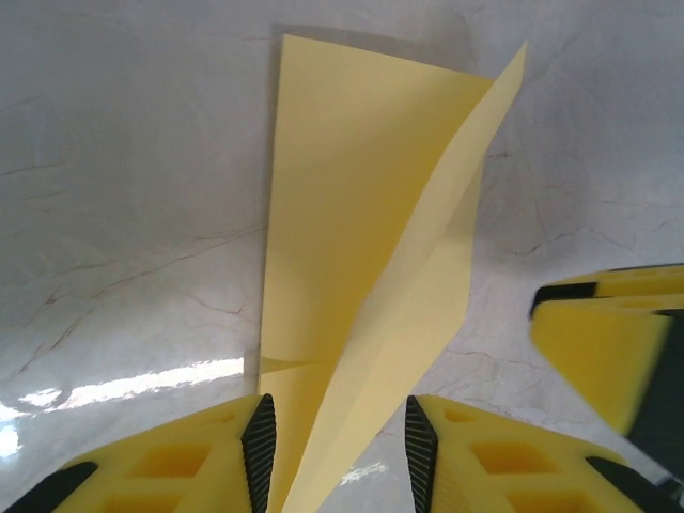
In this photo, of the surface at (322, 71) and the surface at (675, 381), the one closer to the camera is the surface at (675, 381).
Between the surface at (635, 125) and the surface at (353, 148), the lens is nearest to the surface at (353, 148).
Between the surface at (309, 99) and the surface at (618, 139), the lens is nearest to the surface at (309, 99).
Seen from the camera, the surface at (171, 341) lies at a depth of 0.123 m.
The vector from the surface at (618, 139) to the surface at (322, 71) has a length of 0.184 m.
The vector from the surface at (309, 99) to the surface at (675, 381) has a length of 0.125 m.
